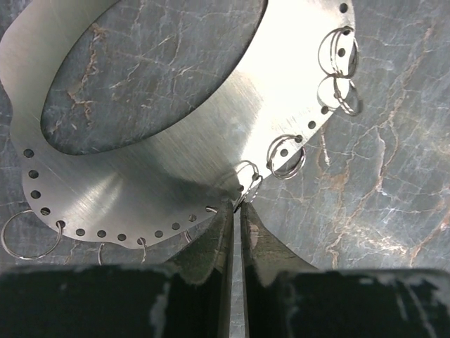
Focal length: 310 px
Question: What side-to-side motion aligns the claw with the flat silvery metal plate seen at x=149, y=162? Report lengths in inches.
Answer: For the fingers to line up with the flat silvery metal plate seen at x=149, y=162, the hand should shift 1.6 inches to the left.

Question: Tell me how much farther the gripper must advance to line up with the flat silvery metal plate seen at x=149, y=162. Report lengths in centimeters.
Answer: Counting only the direction the gripper points, the flat silvery metal plate seen at x=149, y=162 is ahead of the jaw tips by 1.4 centimeters.

